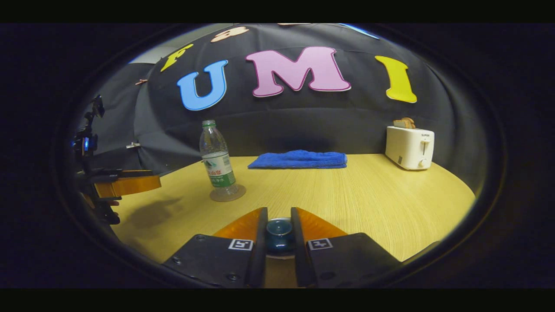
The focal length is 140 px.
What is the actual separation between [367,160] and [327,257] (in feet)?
1.685

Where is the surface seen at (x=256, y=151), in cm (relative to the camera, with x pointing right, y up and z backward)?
(-10.1, 4.4, -62.4)

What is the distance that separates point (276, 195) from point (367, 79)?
1.855ft

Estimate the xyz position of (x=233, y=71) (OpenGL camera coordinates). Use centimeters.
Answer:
(-19.0, 43.0, -46.0)

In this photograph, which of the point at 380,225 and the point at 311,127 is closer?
the point at 380,225

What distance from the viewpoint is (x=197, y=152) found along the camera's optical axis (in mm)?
688

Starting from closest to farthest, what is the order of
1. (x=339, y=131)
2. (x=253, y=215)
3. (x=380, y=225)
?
(x=253, y=215) → (x=380, y=225) → (x=339, y=131)

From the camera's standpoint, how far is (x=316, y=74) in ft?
1.343

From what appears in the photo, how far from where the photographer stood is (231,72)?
0.463m

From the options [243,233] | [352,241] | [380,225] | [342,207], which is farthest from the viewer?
[342,207]

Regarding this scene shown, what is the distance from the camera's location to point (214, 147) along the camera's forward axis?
0.279m

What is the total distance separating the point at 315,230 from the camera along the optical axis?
8.9cm

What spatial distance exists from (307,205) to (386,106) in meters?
0.523

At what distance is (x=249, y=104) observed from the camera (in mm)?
519

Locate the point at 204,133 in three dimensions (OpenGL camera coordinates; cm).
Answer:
(-16.5, 6.6, -27.3)

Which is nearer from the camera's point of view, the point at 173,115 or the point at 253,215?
the point at 253,215

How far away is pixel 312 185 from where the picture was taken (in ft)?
1.122

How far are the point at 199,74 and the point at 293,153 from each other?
0.642 m

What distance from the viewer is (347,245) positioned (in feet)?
0.191

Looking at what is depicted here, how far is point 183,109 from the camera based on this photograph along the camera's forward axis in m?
0.575

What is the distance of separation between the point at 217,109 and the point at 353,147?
62.4 centimetres

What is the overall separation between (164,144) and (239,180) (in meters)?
0.657
